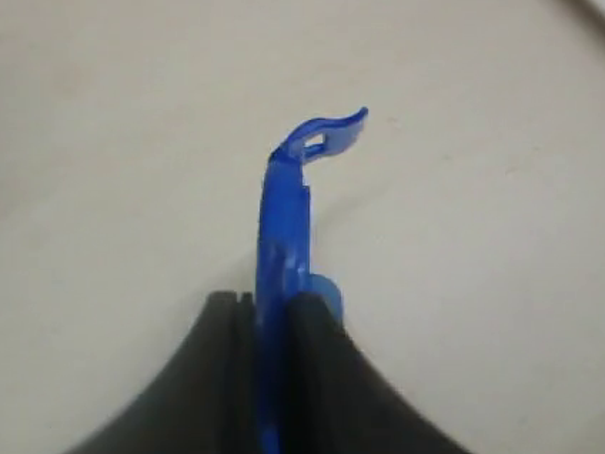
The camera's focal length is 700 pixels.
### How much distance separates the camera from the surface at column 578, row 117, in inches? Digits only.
11

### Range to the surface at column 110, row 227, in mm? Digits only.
252

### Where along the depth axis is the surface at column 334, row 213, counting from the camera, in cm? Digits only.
26

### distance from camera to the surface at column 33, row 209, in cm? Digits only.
25

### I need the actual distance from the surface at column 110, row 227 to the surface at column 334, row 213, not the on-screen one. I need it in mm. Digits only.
82

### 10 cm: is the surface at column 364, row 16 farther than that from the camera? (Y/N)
Y

